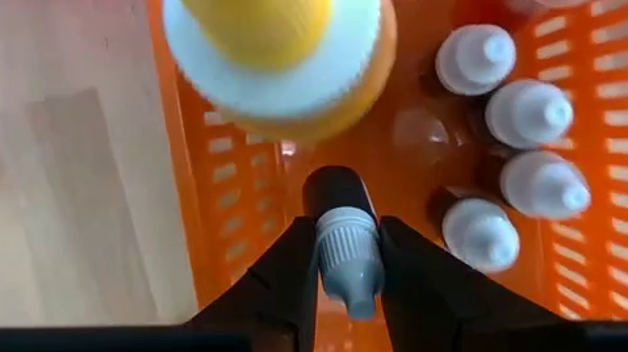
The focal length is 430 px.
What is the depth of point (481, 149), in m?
0.141
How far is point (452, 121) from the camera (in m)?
0.143
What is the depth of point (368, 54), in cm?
5.2
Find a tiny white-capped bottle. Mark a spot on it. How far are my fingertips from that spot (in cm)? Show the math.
Where the fingertips would meet: pixel (357, 239), depth: about 10.9 cm
Tiny white-capped bottle: pixel (477, 53), depth: about 10.0 cm
Ahead = object depth - fingertip depth = 10.0 - 10.9 = -0.9 cm
Right of the fingertips: about 2.8 cm
Down from the fingertips: about -4.5 cm
Distance = sqrt(ahead^2 + right^2 + down^2) = sqrt((-0.9)^2 + 2.8^2 + (-4.5)^2) = 5.4 cm
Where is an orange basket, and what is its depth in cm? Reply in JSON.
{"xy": [616, 263], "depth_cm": 11.1}
